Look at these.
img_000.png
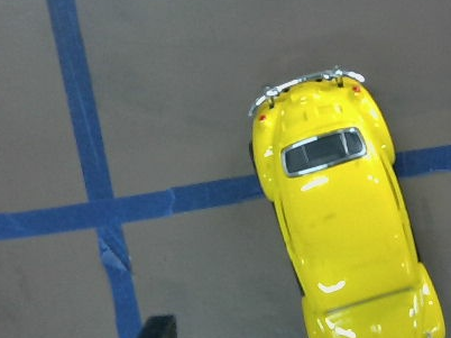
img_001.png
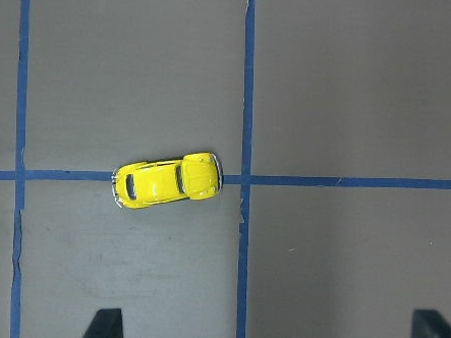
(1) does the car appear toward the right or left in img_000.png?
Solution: right
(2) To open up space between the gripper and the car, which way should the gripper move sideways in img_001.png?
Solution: right
